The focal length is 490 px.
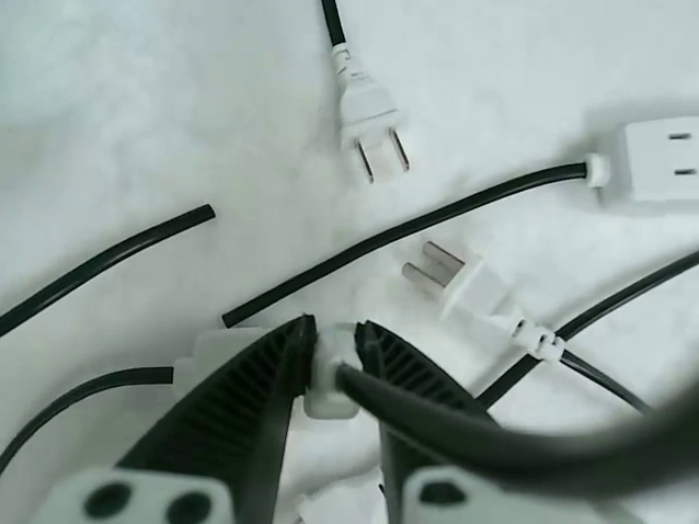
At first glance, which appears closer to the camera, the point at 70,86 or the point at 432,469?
the point at 432,469

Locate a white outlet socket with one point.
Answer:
[222, 352]

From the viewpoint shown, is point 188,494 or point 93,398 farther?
point 93,398

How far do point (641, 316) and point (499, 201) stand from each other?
6.1 centimetres

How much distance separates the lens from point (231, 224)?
171 mm

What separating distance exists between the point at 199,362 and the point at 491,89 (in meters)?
0.136

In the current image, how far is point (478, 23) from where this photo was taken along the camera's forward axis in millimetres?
184

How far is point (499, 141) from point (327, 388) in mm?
111

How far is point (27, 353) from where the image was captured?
16.3cm

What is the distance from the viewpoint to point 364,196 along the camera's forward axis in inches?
6.79

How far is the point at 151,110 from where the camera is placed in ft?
0.584

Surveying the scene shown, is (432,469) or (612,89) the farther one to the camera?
(612,89)

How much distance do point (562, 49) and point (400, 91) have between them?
0.063m

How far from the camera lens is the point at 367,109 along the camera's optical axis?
0.544 ft

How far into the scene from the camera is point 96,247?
0.556ft

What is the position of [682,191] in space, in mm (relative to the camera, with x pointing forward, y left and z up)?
(151, -103, 22)

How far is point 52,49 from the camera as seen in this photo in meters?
0.182

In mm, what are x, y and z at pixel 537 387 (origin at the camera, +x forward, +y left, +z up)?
(161, -62, -41)
